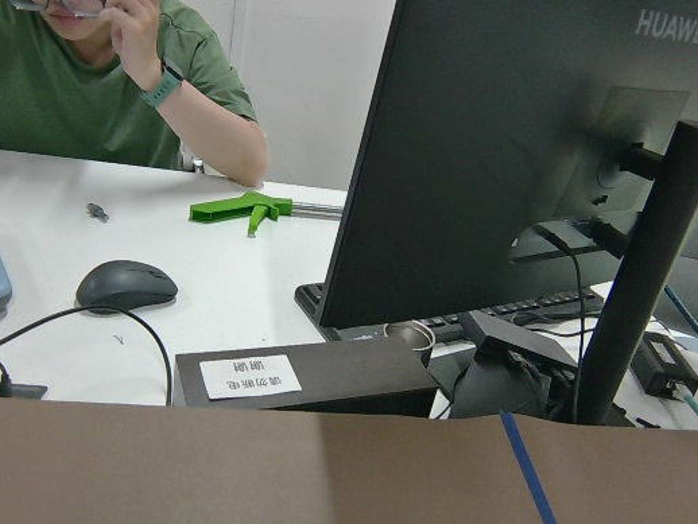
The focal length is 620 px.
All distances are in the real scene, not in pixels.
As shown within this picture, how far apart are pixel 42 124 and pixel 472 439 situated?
0.88 meters

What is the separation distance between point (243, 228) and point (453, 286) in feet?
1.51

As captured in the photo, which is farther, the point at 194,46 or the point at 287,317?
the point at 194,46

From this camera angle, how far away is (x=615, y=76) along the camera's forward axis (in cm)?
49.5

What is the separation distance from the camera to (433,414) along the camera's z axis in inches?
25.28

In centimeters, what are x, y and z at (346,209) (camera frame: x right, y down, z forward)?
(-0.1, -3.8, 45.4)

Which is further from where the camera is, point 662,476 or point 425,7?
point 662,476

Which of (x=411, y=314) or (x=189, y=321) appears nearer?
(x=411, y=314)

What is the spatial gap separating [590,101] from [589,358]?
24.0 cm

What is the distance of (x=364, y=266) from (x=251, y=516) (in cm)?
19.9

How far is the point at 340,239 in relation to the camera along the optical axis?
1.526ft

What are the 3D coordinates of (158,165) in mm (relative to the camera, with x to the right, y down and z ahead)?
(-338, -172, 1102)

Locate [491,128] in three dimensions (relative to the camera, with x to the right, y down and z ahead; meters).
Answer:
(0.105, -0.099, 0.461)

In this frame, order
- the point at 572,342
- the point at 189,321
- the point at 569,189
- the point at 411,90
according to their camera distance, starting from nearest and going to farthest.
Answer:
the point at 411,90 → the point at 569,189 → the point at 189,321 → the point at 572,342

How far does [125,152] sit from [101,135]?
1.92 inches

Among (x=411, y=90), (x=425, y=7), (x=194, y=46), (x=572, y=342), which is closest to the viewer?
(x=425, y=7)

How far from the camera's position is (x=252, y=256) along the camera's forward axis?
2.814 ft

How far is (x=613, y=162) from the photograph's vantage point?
0.56 meters

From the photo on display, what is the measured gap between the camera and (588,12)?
0.45 meters

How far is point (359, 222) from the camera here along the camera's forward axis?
1.505ft

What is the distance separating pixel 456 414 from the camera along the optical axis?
0.59 meters

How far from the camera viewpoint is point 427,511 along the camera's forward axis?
15.86 inches

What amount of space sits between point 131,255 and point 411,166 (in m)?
0.49
